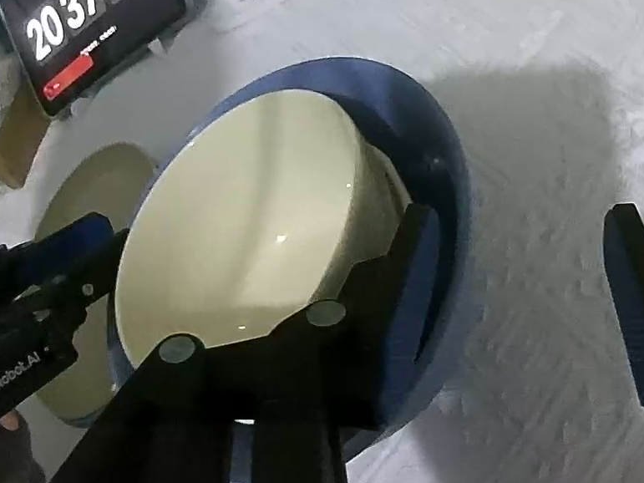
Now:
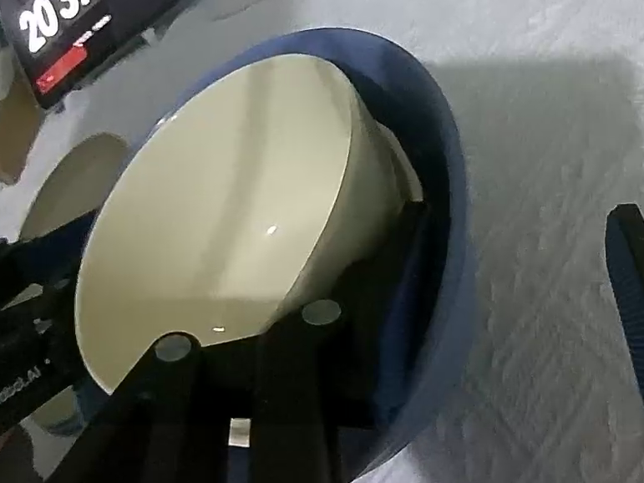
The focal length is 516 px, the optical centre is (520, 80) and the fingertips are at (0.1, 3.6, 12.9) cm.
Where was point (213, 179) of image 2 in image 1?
[232, 198]
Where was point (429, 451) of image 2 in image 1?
[431, 424]
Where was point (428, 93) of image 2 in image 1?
[430, 115]
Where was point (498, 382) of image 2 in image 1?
[492, 364]
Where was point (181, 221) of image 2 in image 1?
[205, 236]
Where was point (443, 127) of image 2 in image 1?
[444, 144]
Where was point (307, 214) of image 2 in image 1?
[317, 228]
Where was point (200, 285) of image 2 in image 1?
[222, 295]
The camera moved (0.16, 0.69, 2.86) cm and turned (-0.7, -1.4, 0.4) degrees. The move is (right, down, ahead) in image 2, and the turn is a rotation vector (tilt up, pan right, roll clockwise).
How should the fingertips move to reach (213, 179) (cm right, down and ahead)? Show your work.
In image 1: (232, 198)
Lens distortion: too large to triangulate
Depth by eye ~ 16.7 cm
Right of the camera ~ -11.6 cm
Down from the camera ~ 3.7 cm
From the fingertips = (right, down, depth) - fingertips = (-11.6, 3.7, 16.7) - (0.1, 3.6, 12.9) = (-11.7, 0.1, 3.8) cm
Between the fingers? no
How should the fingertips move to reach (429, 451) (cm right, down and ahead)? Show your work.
In image 1: (431, 424)
Lens distortion: too large to triangulate
Depth by eye ~ 13.9 cm
Right of the camera ~ -3.1 cm
Down from the camera ~ 12.5 cm
From the fingertips = (right, down, depth) - fingertips = (-3.1, 12.5, 13.9) - (0.1, 3.6, 12.9) = (-3.2, 8.9, 1.0) cm
Between the fingers? no
